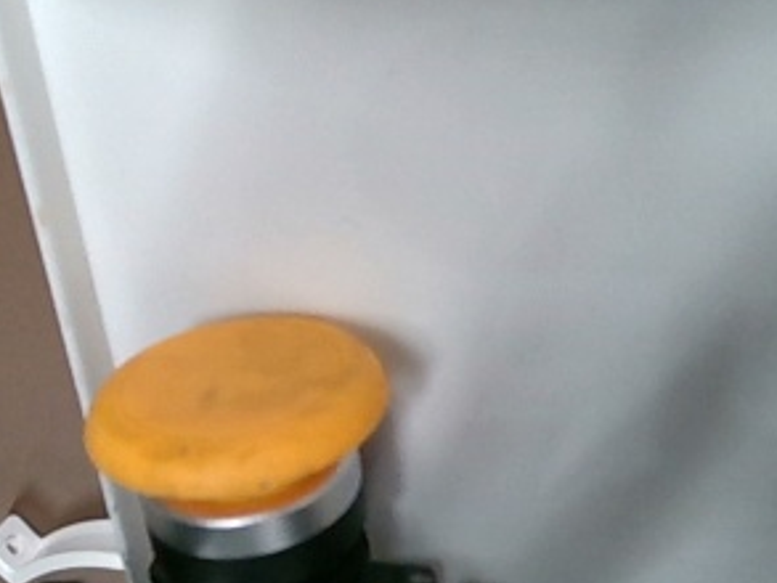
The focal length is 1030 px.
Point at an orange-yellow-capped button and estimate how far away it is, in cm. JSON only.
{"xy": [234, 409], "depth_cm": 13.1}
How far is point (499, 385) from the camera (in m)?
0.152
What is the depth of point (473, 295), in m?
0.147
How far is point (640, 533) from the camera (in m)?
0.158
